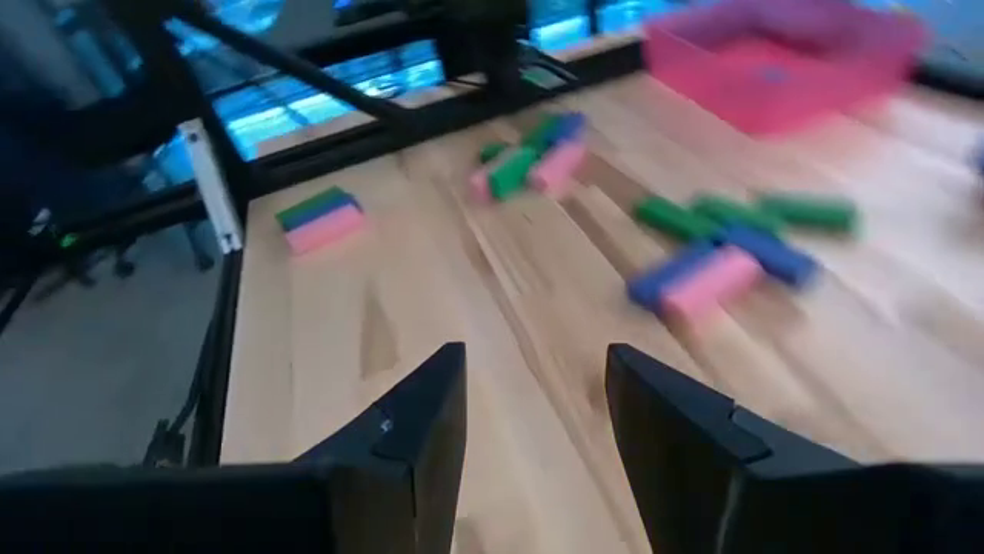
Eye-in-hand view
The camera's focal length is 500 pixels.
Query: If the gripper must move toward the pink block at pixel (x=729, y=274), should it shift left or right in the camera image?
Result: Right.
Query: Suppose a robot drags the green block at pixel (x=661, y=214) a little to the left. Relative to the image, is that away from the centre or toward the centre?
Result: Toward the centre.
